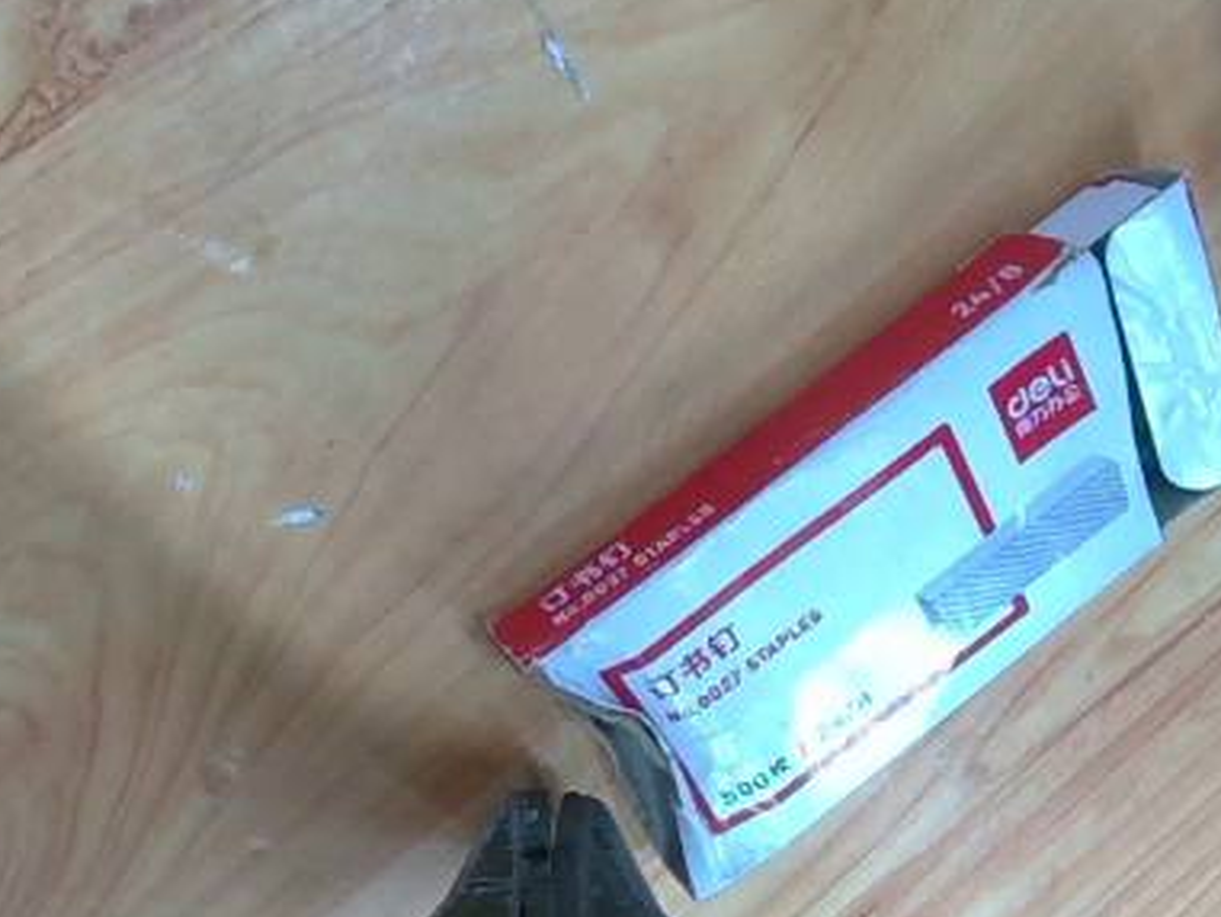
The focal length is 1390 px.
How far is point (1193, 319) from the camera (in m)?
0.140
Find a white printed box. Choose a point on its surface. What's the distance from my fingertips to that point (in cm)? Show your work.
Where the fingertips would meet: pixel (550, 820), depth ≈ 14.9 cm
White printed box: pixel (825, 588), depth ≈ 13.8 cm
Ahead = object depth - fingertip depth = 13.8 - 14.9 = -1.1 cm
Right of the fingertips ≈ 2.7 cm
Down from the fingertips ≈ -2.4 cm
Distance = √(ahead² + right² + down²) = √((-1.1)² + 2.7² + (-2.4)²) = 3.8 cm
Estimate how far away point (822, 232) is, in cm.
13.5
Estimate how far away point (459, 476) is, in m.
0.131
